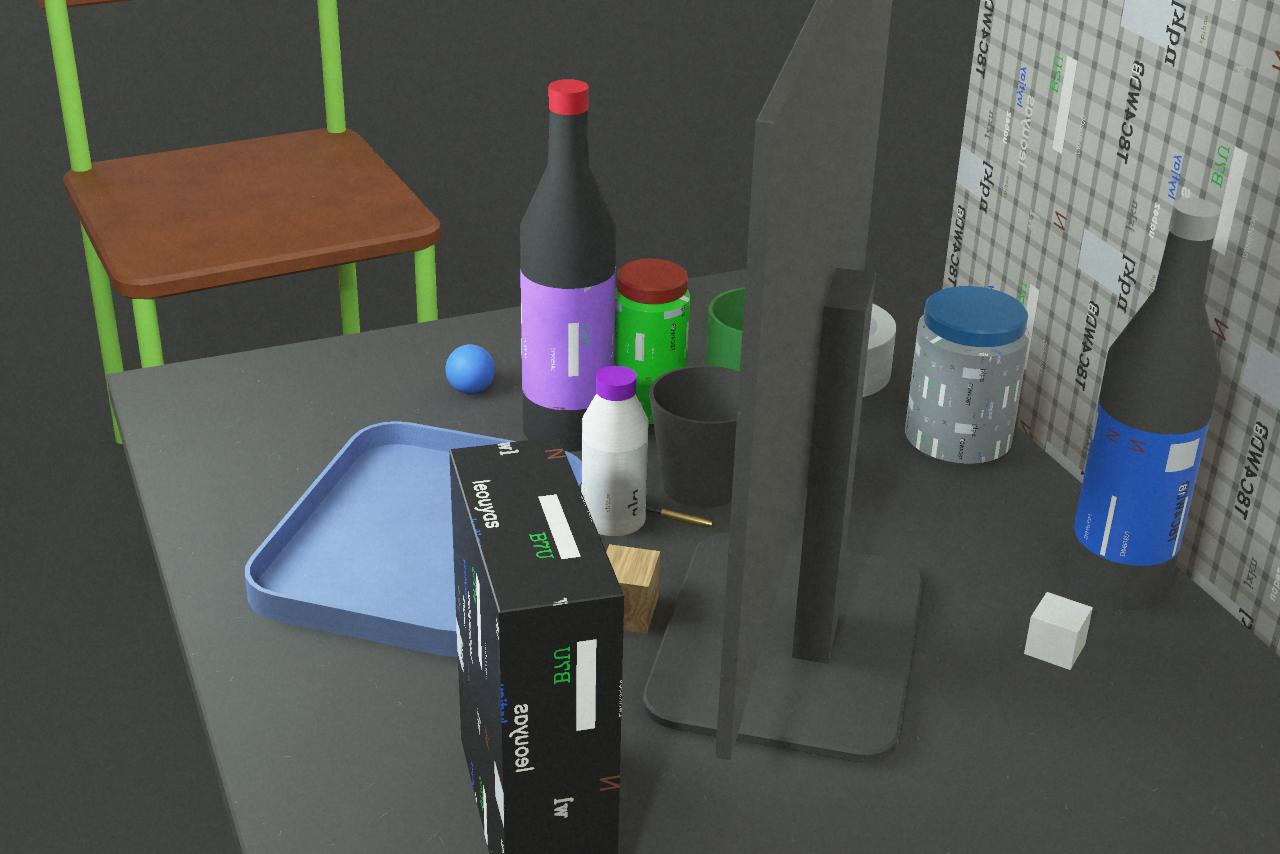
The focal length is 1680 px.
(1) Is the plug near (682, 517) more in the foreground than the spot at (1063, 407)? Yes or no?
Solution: yes
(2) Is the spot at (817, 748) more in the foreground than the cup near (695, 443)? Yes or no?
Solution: yes
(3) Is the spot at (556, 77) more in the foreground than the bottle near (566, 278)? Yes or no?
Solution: no
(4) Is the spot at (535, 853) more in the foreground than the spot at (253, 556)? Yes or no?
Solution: yes
